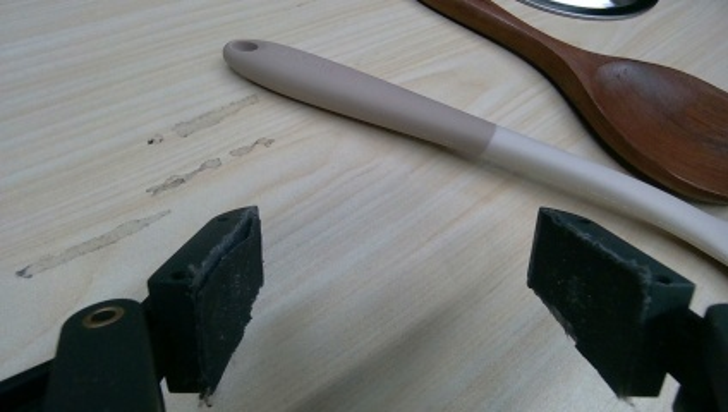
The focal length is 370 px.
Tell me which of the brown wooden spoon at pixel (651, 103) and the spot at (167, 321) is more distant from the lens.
brown wooden spoon at pixel (651, 103)
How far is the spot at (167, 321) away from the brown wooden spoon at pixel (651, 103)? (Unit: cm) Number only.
21.8
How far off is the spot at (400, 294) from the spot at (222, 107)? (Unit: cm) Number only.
11.3
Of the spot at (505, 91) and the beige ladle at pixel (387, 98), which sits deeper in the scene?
spot at (505, 91)
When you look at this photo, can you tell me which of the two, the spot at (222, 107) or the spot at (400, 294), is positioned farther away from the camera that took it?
spot at (222, 107)
